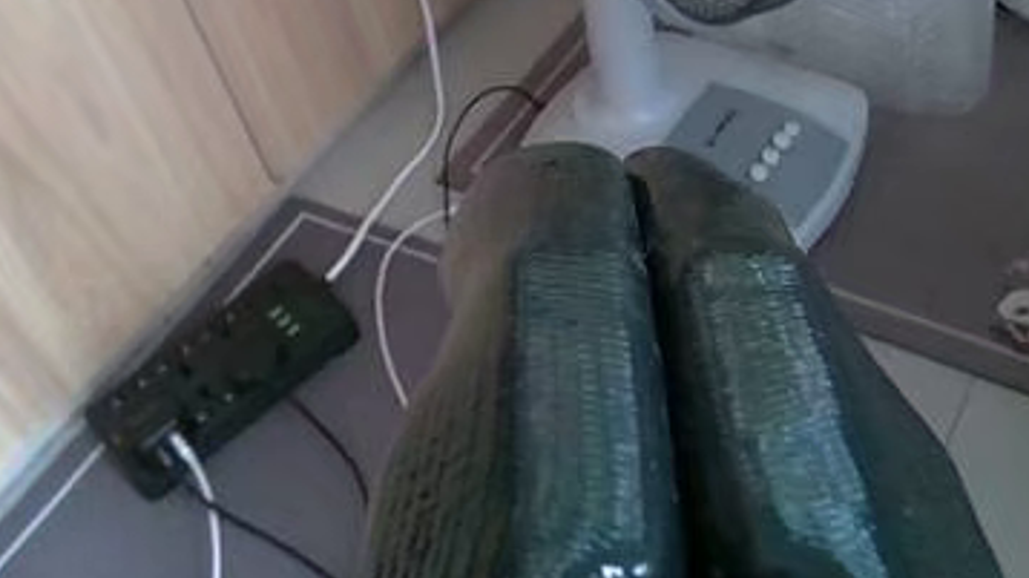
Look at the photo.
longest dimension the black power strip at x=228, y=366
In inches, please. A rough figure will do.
Roughly 8 inches.

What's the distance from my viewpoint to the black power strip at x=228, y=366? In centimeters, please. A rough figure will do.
I'd say 86 centimeters.

